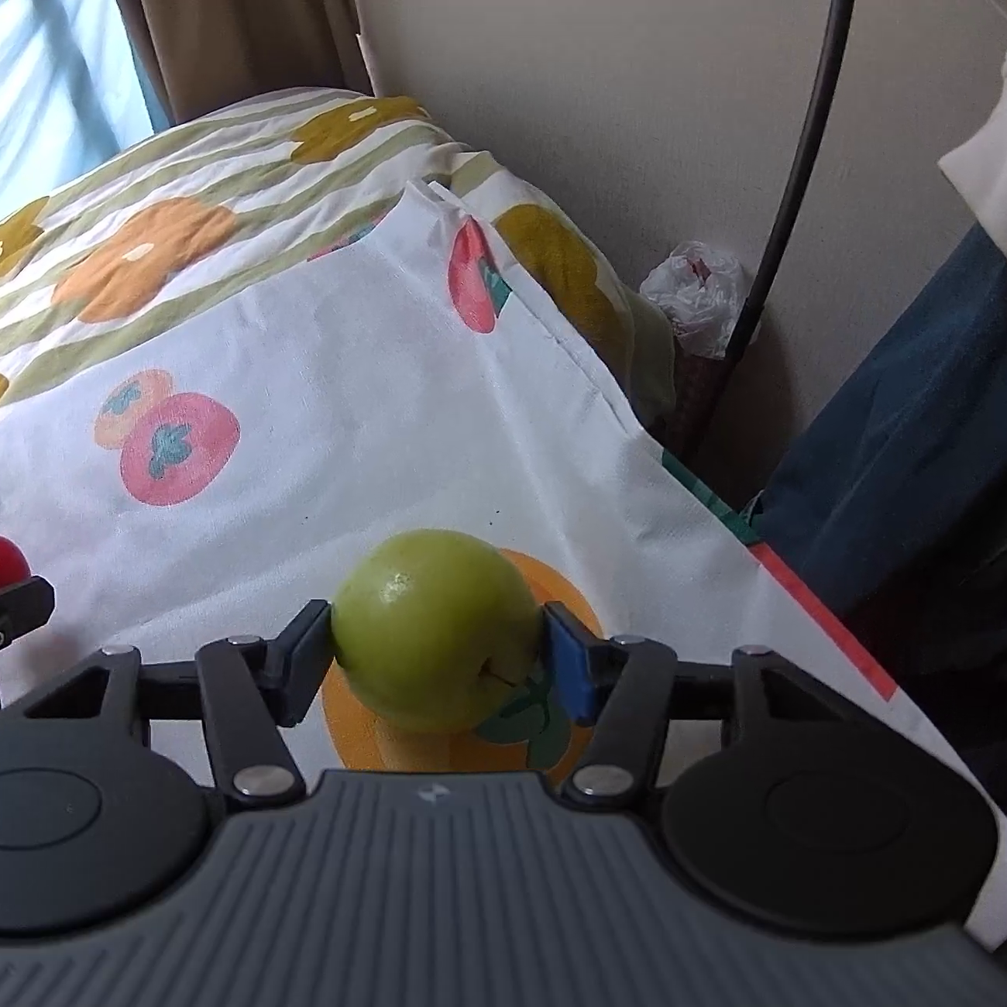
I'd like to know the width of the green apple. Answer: Something like 46 millimeters.
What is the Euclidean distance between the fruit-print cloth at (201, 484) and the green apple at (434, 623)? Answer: 144 millimeters
